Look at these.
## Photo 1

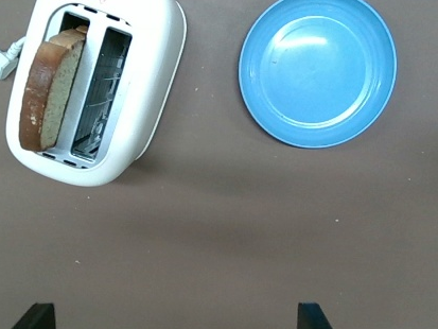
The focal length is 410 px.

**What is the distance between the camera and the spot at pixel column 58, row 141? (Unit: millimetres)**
396

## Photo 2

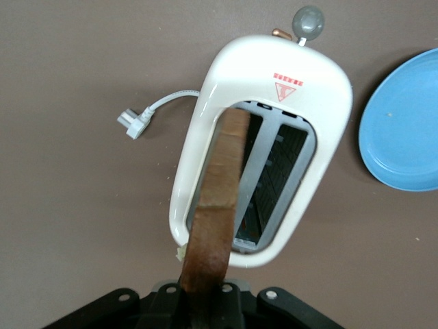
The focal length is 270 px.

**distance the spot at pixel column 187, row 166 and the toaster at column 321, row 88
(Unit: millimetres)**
129

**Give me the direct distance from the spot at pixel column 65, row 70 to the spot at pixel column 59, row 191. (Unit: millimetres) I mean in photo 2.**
195

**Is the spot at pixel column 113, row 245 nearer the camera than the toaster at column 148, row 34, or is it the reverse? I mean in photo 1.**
toaster at column 148, row 34

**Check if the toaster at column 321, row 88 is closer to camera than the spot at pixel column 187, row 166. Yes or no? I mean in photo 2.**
yes

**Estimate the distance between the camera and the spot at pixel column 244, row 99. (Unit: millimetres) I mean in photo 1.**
526

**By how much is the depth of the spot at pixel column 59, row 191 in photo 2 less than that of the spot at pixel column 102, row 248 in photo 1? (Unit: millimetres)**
159

